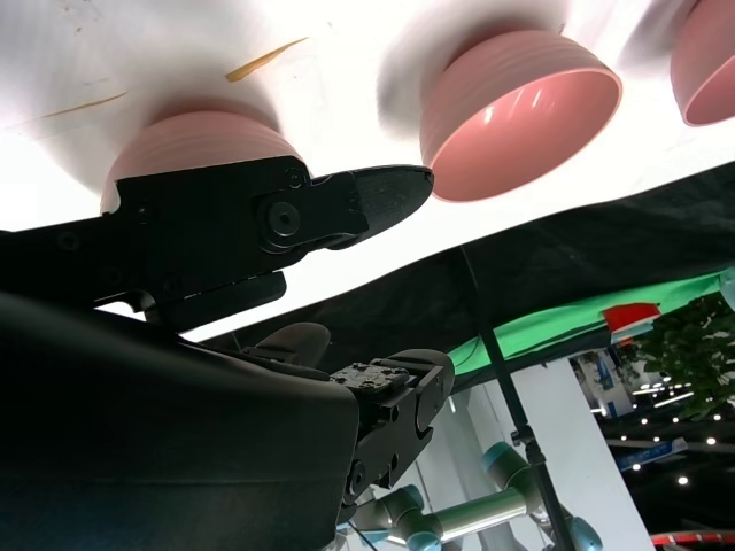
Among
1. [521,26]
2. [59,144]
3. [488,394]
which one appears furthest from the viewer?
[488,394]

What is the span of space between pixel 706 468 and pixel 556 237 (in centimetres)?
480.5

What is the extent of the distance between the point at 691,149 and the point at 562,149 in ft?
1.139

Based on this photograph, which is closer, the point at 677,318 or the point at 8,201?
the point at 8,201

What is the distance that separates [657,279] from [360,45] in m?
0.783

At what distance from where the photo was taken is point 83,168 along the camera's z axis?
0.827ft

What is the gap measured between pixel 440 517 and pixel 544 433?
0.701 meters

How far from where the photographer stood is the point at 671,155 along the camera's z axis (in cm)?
53.3

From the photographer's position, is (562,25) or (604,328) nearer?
(562,25)

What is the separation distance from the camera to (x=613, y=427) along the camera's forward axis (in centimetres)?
473.7

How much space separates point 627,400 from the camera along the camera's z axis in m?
4.639

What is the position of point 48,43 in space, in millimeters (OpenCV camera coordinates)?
(-132, -96, 183)

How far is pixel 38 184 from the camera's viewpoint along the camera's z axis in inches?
9.92

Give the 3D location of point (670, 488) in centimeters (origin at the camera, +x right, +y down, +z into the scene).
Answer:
(297.3, 208.6, 443.7)

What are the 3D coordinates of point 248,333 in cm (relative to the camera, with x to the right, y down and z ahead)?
(-24.5, 11.1, 91.1)

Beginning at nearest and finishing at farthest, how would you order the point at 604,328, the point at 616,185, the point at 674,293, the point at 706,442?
the point at 616,185
the point at 674,293
the point at 604,328
the point at 706,442

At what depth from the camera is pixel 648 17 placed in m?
0.293

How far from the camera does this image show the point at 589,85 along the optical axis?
270mm

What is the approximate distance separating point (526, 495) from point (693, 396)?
2532 millimetres

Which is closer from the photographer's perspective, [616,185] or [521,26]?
[521,26]

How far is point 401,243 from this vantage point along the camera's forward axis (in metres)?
0.531

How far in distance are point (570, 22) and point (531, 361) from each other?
3.732ft

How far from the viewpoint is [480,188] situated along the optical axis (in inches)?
12.77
